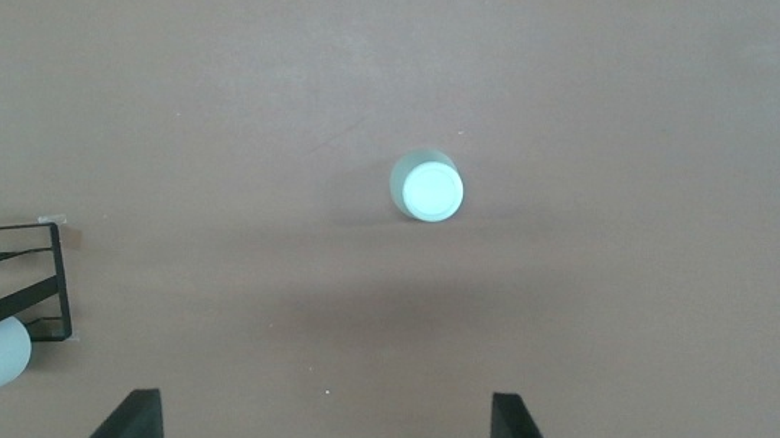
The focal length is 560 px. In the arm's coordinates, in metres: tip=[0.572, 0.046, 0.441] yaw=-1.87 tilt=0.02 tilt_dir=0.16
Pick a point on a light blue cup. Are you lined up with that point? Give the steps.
Light blue cup: at (426, 183)
Where the gripper would land: (359, 218)
Error right in the picture ≈ 0.063 m
Error up in the picture ≈ 0.043 m
Picture right, in the arm's axes = (cos(yaw), sin(yaw)) = (cos(-1.87), sin(-1.87)) = (-0.295, -0.956)
Picture up, in the arm's axes = (-sin(yaw), cos(yaw)) = (0.956, -0.295)
Move = error right * picture right + error up * picture up = 0.063 * (-0.295, -0.956) + 0.043 * (0.956, -0.295) = (0.023, -0.073) m
Goal = tip + move = (0.572, 0.046) + (0.023, -0.073) = (0.595, -0.027) m
Distance to move = sqrt(0.023^2 + (-0.073)^2) = 0.077 m
Lined up (within 0.02 m)? 0.077 >= 0.02, so no
